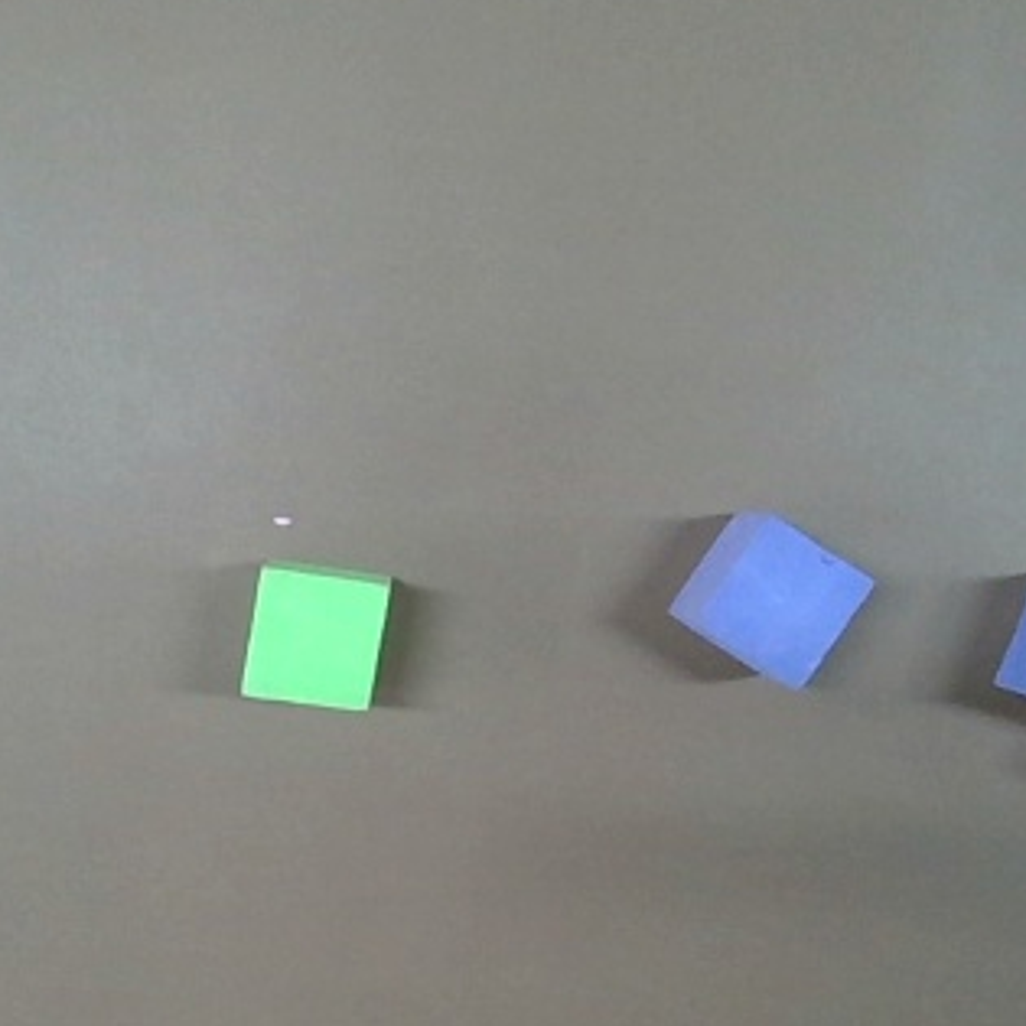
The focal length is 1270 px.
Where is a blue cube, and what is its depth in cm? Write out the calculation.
Position in the image: (776, 597)
Endpoints: (707, 555), (838, 641)
Span in the image = √((838 − 707)² + (641 − 555)²) = 157 px
True span ≈ 7.0 cm
Distance from the camera = focal length × true span ÷ span in the image = 1270 × 7.0 ÷ 157 = 56.6 cm
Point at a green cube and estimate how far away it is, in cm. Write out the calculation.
Position in the image: (320, 620)
Endpoints: (306, 703), (327, 568)
Span in the image = √((327 − 306)² + (703 − 568)²) = 137 px
True span ≈ 6.3 cm
Distance from the camera = focal length × true span ÷ span in the image = 1270 × 6.3 ÷ 137 = 58.4 cm
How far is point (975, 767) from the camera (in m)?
0.63
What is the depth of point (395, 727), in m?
0.64
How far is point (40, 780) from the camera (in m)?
0.65
